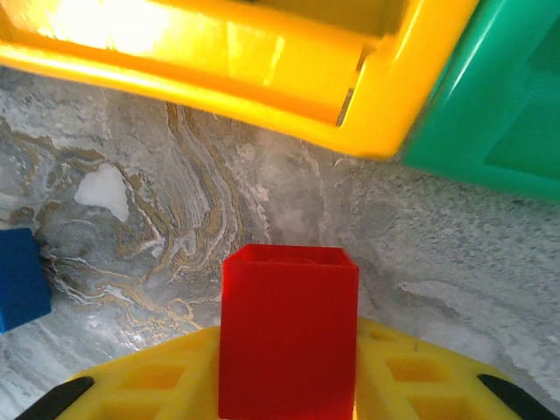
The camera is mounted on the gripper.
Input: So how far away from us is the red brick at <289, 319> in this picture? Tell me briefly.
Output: That's 0.077 m.
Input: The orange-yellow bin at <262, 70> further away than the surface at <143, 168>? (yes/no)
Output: no
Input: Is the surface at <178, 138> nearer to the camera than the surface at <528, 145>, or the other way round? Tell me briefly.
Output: The surface at <528, 145>.
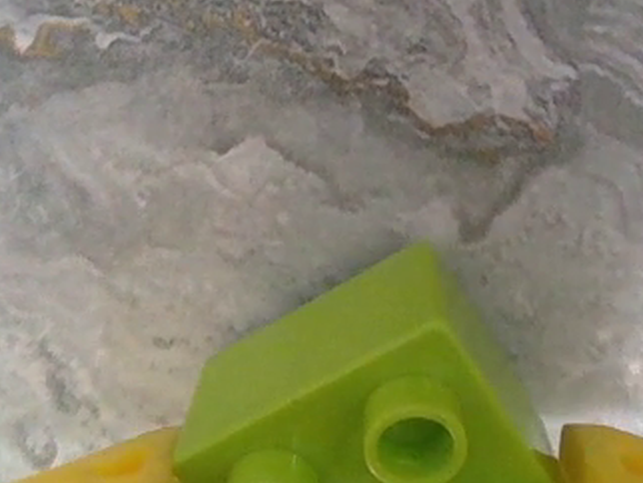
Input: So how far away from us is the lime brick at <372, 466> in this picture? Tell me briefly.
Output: That's 0.075 m.
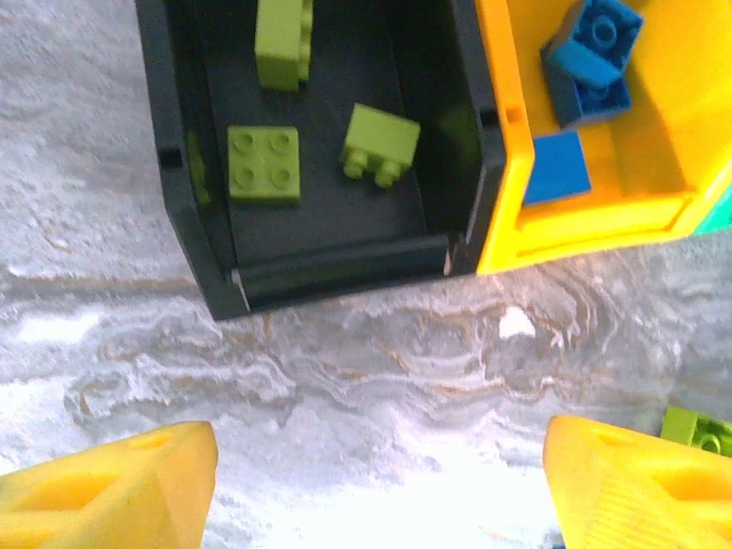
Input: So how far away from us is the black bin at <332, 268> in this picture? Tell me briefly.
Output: That's 0.188 m.
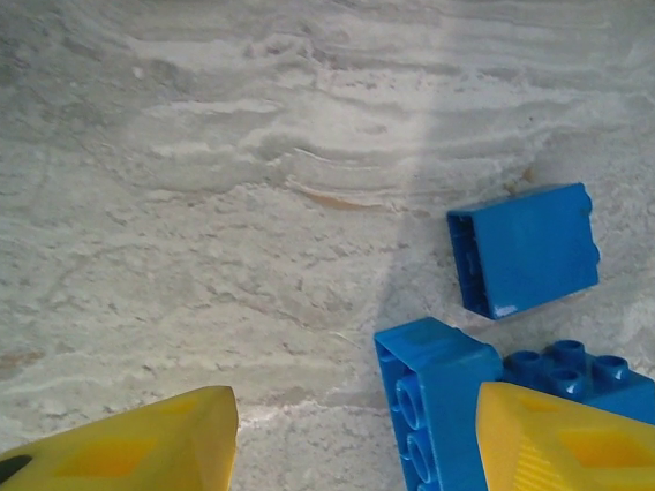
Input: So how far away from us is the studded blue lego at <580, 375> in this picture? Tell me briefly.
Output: That's 0.123 m.
